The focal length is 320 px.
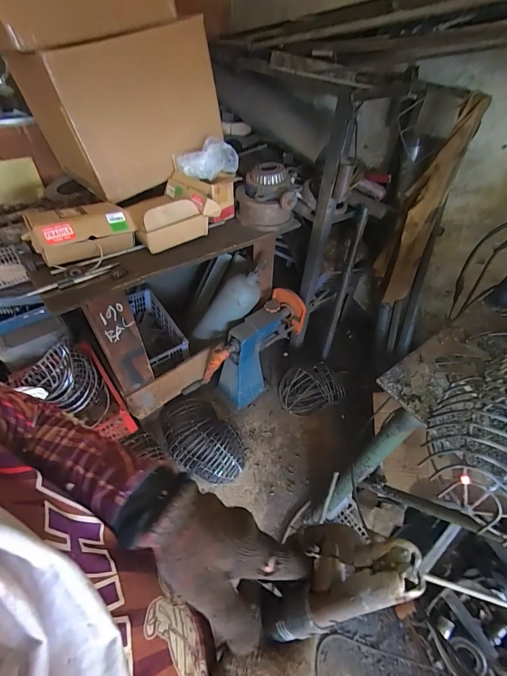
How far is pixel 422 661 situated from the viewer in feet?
3.18

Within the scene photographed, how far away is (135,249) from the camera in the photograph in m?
1.05

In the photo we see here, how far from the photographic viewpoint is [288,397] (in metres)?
1.55

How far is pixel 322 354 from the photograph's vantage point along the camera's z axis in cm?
163.8

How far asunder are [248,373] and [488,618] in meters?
1.09

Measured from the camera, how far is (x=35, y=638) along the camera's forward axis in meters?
0.17

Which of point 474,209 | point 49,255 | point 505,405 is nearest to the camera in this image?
point 505,405

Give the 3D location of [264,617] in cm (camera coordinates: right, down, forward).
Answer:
(1.1, 27.8, 31.9)

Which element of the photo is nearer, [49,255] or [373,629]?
[49,255]

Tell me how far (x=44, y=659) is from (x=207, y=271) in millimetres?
1532

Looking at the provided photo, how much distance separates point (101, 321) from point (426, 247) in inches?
47.78

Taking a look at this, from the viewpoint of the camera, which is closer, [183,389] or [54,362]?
[54,362]

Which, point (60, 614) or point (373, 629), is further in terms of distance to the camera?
point (373, 629)

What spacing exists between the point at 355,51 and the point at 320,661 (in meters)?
2.00

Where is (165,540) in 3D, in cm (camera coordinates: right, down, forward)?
(-7.4, 17.1, 27.2)

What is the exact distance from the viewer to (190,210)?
3.535 feet

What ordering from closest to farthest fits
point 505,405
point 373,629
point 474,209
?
point 505,405
point 373,629
point 474,209

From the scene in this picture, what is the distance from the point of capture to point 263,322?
1356mm

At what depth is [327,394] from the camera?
60.12 inches

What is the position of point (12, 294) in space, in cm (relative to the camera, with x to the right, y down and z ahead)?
(-95.4, -17.4, 127.1)

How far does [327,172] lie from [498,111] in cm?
61.1

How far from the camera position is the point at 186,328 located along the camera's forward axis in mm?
1975

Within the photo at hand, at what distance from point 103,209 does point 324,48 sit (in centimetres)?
98.5
